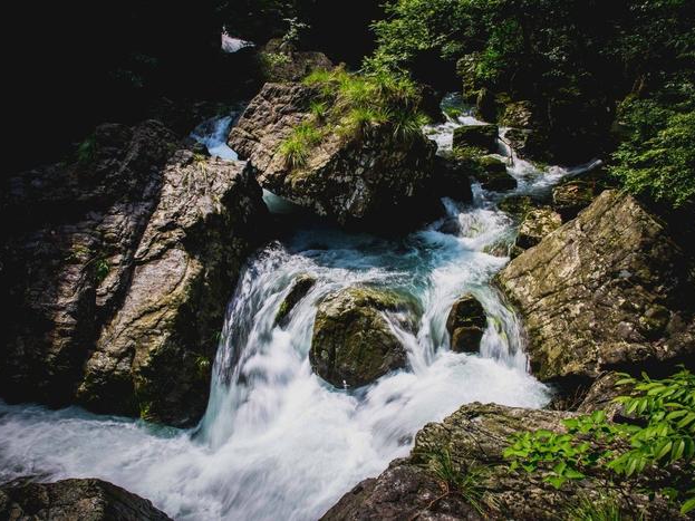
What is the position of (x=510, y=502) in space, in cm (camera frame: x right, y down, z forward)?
(125, 185, 297)

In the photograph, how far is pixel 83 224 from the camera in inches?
279

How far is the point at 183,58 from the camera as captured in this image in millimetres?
14390

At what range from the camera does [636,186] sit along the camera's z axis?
235 inches

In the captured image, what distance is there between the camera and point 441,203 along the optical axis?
9881mm

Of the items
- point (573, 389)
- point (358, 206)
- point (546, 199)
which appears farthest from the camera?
point (546, 199)

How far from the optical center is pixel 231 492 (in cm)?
518

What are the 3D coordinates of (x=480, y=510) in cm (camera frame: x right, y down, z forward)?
(101, 189, 295)

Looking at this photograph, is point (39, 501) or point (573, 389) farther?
point (573, 389)

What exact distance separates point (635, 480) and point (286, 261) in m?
6.62

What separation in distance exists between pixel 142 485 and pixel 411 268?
564cm

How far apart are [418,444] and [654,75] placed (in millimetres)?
10558

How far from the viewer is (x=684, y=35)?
21.5 ft

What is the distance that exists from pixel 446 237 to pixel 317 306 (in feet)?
12.8

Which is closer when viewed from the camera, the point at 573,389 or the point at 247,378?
the point at 573,389

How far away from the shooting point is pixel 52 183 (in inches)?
291

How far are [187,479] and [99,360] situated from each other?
86.7 inches

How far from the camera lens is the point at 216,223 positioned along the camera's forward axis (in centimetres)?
761

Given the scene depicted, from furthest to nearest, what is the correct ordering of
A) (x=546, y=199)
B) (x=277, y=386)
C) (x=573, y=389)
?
(x=546, y=199) > (x=277, y=386) > (x=573, y=389)

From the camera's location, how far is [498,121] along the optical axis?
13628 millimetres

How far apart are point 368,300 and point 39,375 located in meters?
4.98

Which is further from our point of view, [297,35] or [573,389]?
[297,35]

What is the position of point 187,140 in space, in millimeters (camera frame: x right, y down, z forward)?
(-4458, -3378, 11218)
